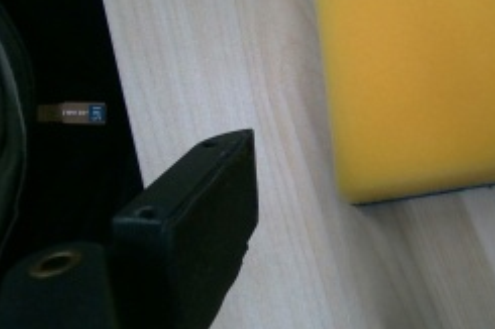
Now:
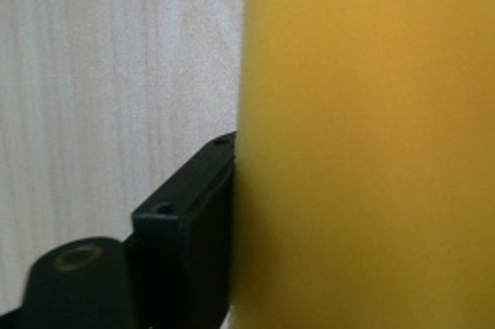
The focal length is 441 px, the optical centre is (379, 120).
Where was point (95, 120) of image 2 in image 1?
[206, 40]
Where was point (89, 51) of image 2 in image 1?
[197, 2]
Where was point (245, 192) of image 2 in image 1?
[325, 18]
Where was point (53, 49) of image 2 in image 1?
[173, 4]
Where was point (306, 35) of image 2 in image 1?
out of view
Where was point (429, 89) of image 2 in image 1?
out of view
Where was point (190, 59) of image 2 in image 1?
out of view
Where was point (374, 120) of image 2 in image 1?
out of view
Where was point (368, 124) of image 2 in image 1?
out of view
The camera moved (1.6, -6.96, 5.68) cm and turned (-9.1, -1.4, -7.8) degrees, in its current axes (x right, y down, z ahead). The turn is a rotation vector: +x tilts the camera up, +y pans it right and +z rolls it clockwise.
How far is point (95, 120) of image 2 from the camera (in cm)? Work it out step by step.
Same point in image 1: (206, 40)
Lens distortion: small
Without the rotation = (206, 40) rotated by (9.1, 1.4, 7.8) degrees = (228, -57)
Shift in y = -57 - 120 = -177 px
Pixels from centre = -57 - 120 = -177 px
Depth = (focal length * move down - pixels from centre * move ahead) / shift = (441 * (-6.96) - (-177) * 5.68) / (-177) = (-3069.36 - (-1005.36)) / (-177) = -2064 / (-177) = 11.7 cm
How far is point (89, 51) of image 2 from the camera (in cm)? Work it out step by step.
Same point in image 1: (197, 2)
Lens distortion: small
Without the rotation = (197, 2) rotated by (9.1, 1.4, 7.8) degrees = (222, -100)
Shift in y = -100 - 51 = -151 px
Pixels from centre = -100 - 120 = -220 px
Depth = (focal length * move down - pixels from centre * move ahead) / shift = (441 * (-6.96) - (-220) * 5.68) / (-151) = (-3069.36 - (-1249.6)) / (-151) = -1819.76 / (-151) = 12.1 cm
